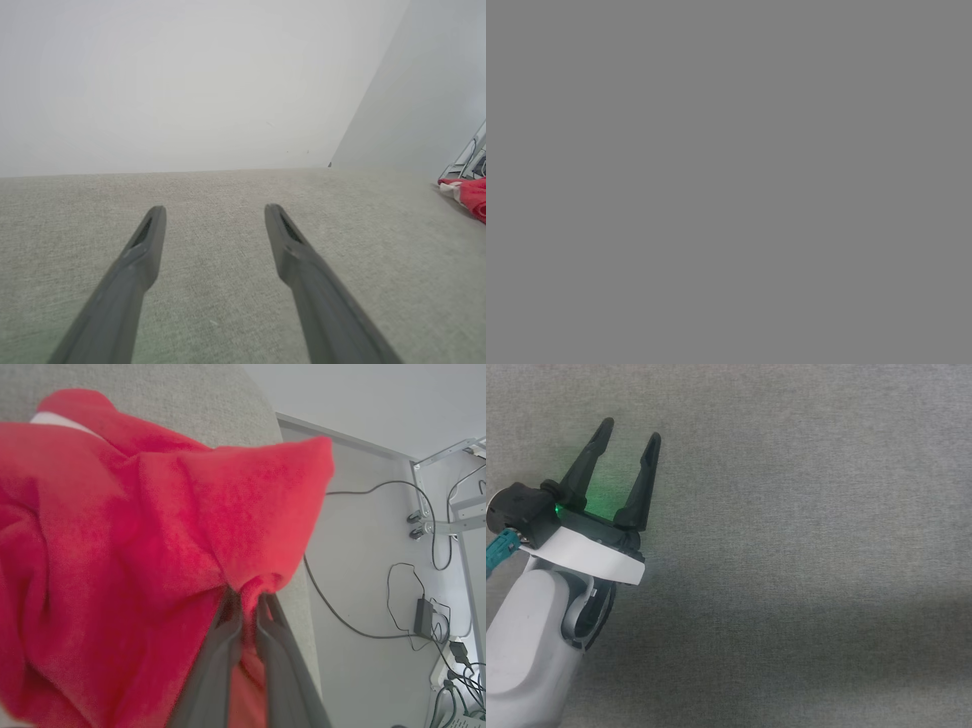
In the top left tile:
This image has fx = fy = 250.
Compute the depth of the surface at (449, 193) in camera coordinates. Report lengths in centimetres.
40.7 centimetres.
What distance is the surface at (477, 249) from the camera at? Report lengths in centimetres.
27.2 centimetres.
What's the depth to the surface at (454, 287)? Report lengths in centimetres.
20.8 centimetres.
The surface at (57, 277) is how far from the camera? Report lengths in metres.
0.129 metres.
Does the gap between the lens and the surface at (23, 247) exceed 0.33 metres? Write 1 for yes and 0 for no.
0
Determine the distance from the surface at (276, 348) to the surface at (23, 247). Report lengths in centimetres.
16.1 centimetres.
